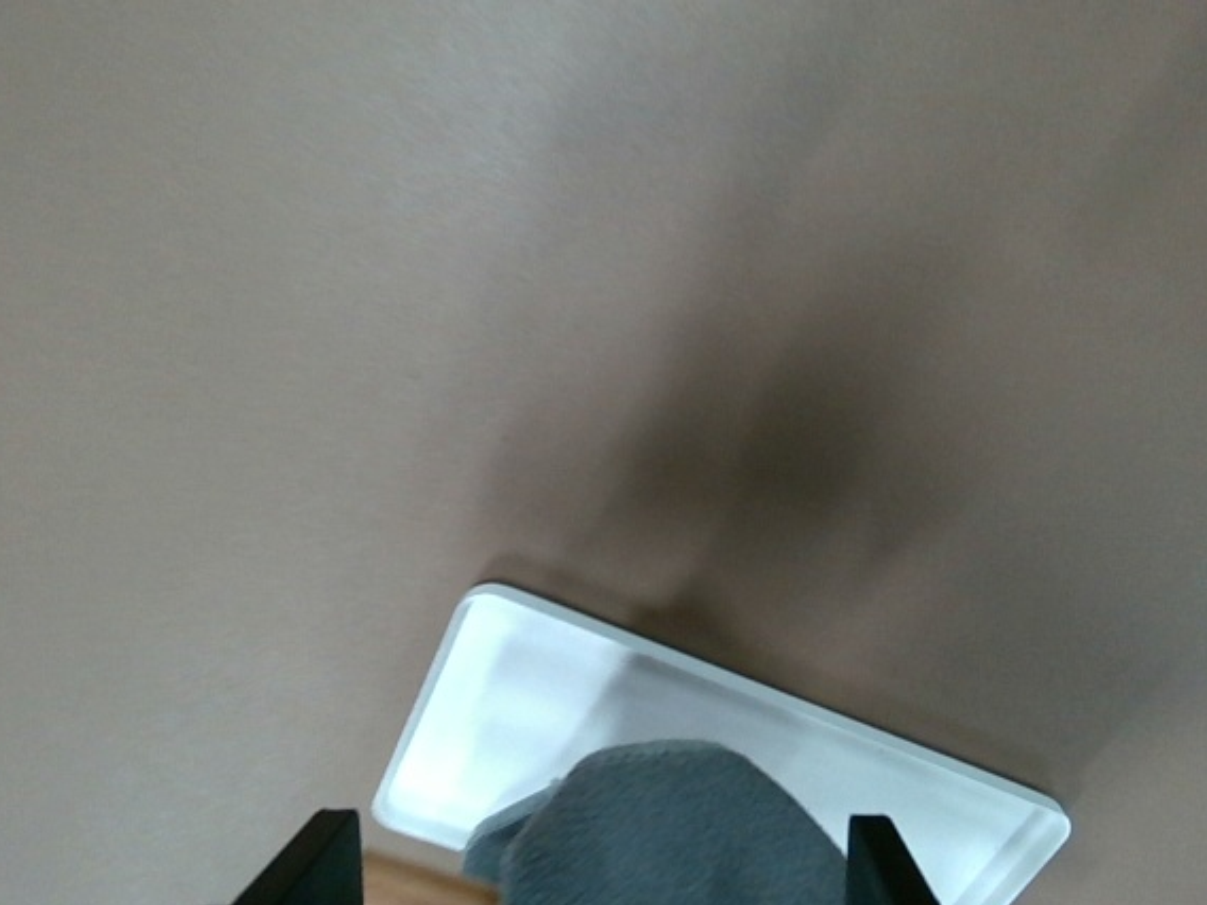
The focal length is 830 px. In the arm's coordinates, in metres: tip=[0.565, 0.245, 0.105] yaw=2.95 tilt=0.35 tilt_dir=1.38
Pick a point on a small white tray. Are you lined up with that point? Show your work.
Small white tray: at (536, 685)
Going straight down, the gripper lands at: (624, 561)
Error right in the image ≈ -0.032 m
Error up in the image ≈ -0.045 m
Image right, in the arm's axes = (cos(yaw), sin(yaw)) = (cos(2.95), sin(2.95)) = (-0.982, 0.190)
Image up, in the arm's axes = (-sin(yaw), cos(yaw)) = (-0.190, -0.982)
Move = error right * image right + error up * image up = -0.032 * (-0.982, 0.190) + (-0.045) * (-0.190, -0.982) = (0.040, 0.038) m
New position = tip + move = (0.565, 0.245) + (0.040, 0.038) = (0.605, 0.283) m
Distance to move = sqrt(0.040^2 + 0.038^2) = 0.055 m
Lined up (within 0.02 m)? 0.055 >= 0.02, so no
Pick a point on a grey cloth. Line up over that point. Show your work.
Grey cloth: at (674, 891)
Going straight down, the gripper lands at: (624, 561)
Error right in the image ≈ 0.013 m
Error up in the image ≈ -0.032 m
Image right, in the arm's axes = (cos(yaw), sin(yaw)) = (cos(2.95), sin(2.95)) = (-0.982, 0.190)
Image up, in the arm's axes = (-sin(yaw), cos(yaw)) = (-0.190, -0.982)
Move = error right * image right + error up * image up = 0.013 * (-0.982, 0.190) + (-0.032) * (-0.190, -0.982) = (-0.007, 0.034) m
New position = tip + move = (0.565, 0.245) + (-0.007, 0.034) = (0.558, 0.279) m
Distance to move = sqrt((-0.007)^2 + 0.034^2) = 0.035 m
Lined up to begin with (within 0.02 m)? 0.035 >= 0.02, so no
